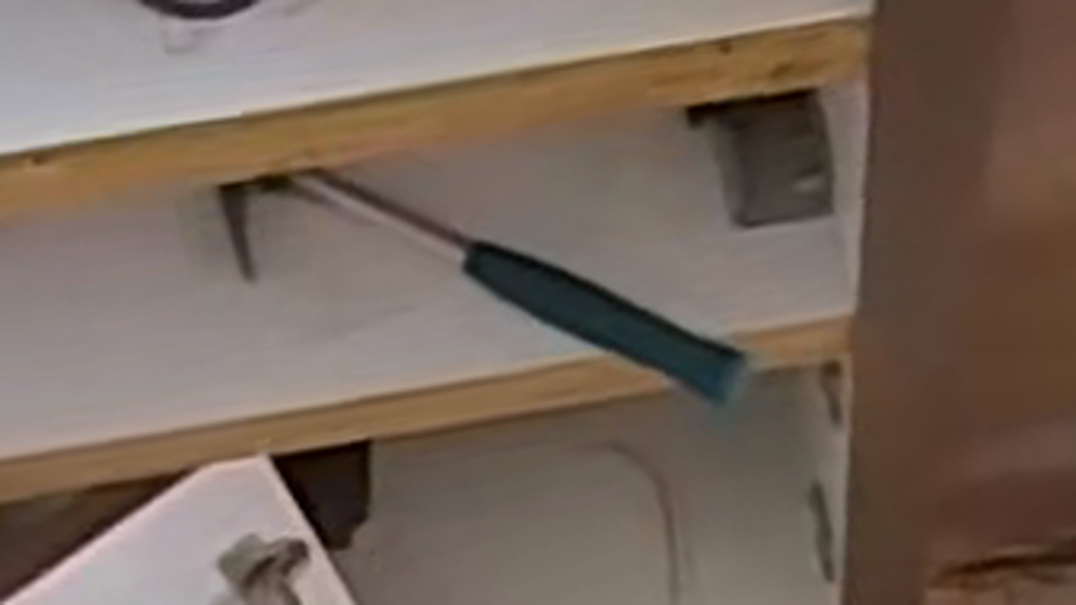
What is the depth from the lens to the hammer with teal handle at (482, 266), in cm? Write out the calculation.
Edges: (220, 208), (743, 353)
Physical span across the view ~ 23.1 cm
Span in the image = sqrt((743 - 220)**2 + (353 - 208)**2) = 543 px
Focal length ~ 2380 px
Distance = focal length * physical span / span in the image = 2380 * 23.1 / 543 = 101.2 cm
